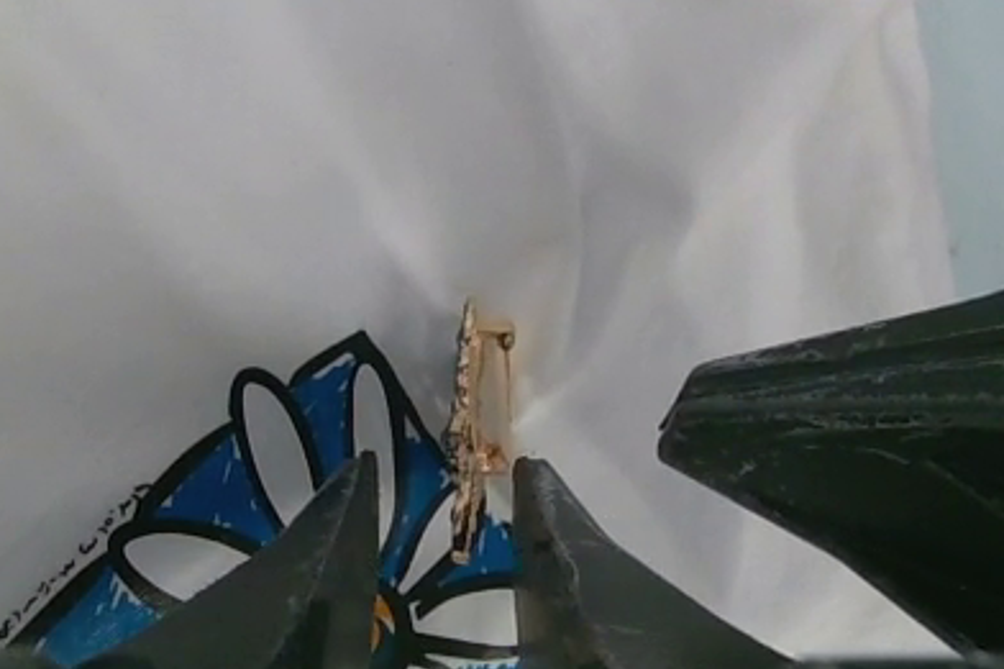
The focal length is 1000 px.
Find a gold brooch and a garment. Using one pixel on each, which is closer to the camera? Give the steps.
Gold brooch: at (482, 419), depth: about 16.5 cm
Garment: at (78, 85), depth: about 12.3 cm
Comparison: 12.3 < 16.5
Answer: garment
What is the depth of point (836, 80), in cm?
21.0
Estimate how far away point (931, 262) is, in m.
0.243
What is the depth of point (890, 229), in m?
0.231
